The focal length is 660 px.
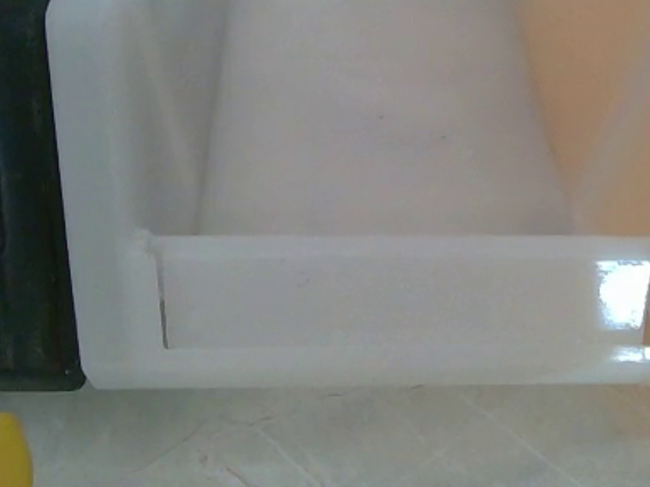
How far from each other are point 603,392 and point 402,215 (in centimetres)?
6.6

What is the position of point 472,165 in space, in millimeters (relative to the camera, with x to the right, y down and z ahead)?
(42, -22, 187)

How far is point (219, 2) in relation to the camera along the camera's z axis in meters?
0.206

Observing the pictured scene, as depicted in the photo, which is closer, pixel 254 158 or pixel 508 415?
pixel 508 415

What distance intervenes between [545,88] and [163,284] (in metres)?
0.134

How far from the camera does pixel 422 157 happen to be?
18.9 cm

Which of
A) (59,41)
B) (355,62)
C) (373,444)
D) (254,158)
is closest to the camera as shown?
(59,41)

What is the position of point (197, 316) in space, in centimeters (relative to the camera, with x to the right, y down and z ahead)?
(-2.3, 1.3, 12.1)

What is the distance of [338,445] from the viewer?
0.146 m

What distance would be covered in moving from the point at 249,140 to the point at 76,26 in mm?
91

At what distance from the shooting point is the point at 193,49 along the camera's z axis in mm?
170

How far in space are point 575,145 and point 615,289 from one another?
6.5 centimetres

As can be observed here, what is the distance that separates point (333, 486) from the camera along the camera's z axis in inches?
5.55

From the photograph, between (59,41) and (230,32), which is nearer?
(59,41)

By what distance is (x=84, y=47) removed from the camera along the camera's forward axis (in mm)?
104

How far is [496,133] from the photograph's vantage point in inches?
7.59

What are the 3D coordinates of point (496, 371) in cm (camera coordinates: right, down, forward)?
(3.2, 2.4, 12.4)

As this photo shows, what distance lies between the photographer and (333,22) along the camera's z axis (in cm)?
22.1

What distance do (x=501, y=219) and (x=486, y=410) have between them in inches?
2.09

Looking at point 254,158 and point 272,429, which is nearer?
point 272,429

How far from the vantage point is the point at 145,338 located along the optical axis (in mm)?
119

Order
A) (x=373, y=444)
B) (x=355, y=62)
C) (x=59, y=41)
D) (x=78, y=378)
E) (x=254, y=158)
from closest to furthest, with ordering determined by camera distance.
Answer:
(x=59, y=41), (x=78, y=378), (x=373, y=444), (x=254, y=158), (x=355, y=62)

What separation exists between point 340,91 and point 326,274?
98 millimetres
